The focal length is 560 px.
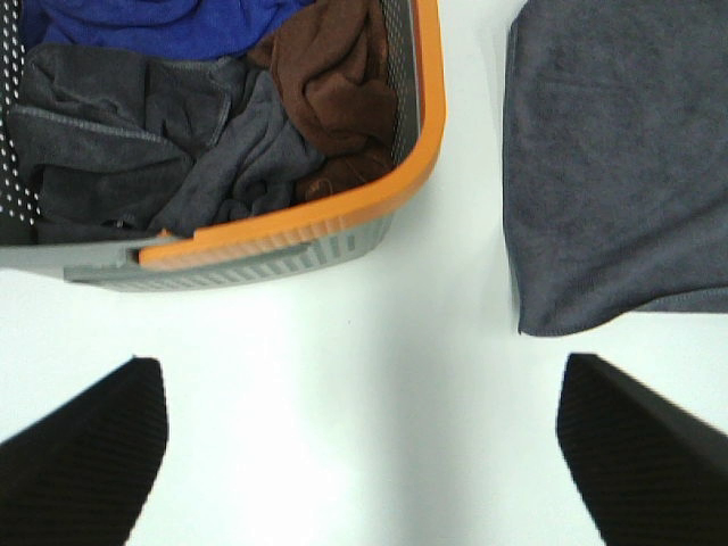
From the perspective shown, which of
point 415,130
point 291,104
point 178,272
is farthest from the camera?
point 291,104

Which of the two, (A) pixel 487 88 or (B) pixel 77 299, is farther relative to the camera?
(A) pixel 487 88

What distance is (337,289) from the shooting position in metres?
0.424

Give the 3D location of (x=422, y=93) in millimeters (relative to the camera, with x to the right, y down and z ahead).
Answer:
(27, -69, 249)

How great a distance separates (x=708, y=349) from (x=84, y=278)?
416 mm

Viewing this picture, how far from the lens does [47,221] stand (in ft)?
1.201

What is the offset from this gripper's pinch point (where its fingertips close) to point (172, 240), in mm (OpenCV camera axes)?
(-79, -35, 115)

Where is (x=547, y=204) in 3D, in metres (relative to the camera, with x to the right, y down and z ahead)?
(0.144, -0.034, 0.436)

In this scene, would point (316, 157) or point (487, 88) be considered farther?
point (487, 88)

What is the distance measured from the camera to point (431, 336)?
0.416m

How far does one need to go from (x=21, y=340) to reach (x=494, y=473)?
0.355 meters

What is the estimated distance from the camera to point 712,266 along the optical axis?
0.424 meters

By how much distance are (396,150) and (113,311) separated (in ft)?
0.791

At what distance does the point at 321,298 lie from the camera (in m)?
0.422

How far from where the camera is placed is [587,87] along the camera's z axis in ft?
1.494

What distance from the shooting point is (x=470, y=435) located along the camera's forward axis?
0.402 meters

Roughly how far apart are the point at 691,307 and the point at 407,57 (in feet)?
0.948

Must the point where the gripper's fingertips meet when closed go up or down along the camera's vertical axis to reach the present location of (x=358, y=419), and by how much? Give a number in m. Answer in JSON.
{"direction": "down", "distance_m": 0.091}

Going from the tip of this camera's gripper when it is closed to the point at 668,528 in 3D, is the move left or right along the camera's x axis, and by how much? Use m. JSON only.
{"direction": "right", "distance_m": 0.046}

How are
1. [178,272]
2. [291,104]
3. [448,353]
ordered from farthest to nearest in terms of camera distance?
[448,353], [291,104], [178,272]

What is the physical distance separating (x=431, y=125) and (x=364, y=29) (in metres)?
0.168

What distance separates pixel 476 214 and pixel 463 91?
10.4 cm

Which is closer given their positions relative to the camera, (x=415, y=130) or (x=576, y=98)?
(x=415, y=130)

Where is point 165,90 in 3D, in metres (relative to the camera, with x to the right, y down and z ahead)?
(-0.134, -0.108, 0.385)

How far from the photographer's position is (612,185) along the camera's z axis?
1.438 ft

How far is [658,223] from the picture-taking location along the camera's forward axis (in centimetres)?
43.0

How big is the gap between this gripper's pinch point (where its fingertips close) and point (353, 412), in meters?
0.297
